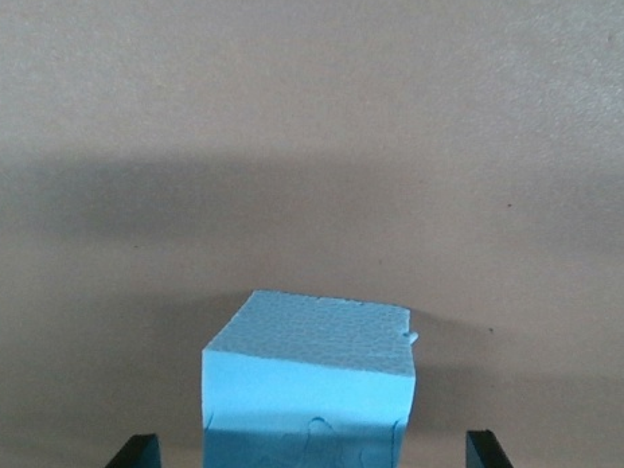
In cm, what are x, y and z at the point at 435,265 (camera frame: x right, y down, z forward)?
(4.5, 1.2, 18.6)

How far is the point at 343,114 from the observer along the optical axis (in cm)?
18.2

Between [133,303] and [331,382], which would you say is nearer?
[331,382]

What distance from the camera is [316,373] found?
0.432ft

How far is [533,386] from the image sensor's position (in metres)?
0.19

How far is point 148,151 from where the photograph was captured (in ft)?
0.64

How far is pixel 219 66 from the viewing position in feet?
0.61

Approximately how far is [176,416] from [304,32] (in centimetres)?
15.6

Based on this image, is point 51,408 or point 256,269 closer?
point 256,269

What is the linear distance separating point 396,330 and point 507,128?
0.256 ft

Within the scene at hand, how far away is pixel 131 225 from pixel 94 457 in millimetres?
104

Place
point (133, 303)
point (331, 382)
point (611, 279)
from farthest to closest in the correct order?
1. point (133, 303)
2. point (611, 279)
3. point (331, 382)

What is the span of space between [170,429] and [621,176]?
197mm

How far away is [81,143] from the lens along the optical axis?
0.20 metres

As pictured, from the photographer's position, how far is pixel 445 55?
0.17 meters

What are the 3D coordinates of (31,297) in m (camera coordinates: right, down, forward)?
(-0.111, 0.026, 0.213)

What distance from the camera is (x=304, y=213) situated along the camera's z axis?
19.0 centimetres

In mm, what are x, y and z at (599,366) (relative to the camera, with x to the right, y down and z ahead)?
(106, 49, 183)

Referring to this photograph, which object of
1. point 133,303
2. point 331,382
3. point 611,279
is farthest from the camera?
point 133,303

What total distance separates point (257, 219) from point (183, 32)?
0.07 m

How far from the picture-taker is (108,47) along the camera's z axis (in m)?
0.19

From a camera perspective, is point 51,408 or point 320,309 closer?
point 320,309

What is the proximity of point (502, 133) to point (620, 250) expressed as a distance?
0.194 feet
